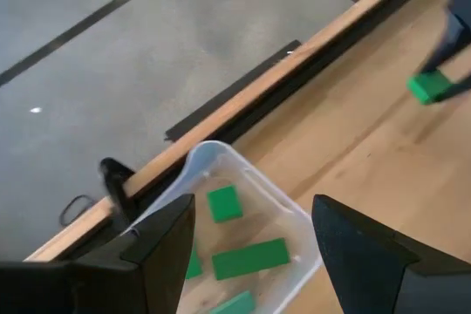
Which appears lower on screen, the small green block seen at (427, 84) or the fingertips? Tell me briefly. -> The fingertips are lower in the camera image.
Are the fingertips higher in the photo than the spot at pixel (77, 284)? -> Yes.
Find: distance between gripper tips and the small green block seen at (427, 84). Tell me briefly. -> The small green block seen at (427, 84) is 11.8 in away.
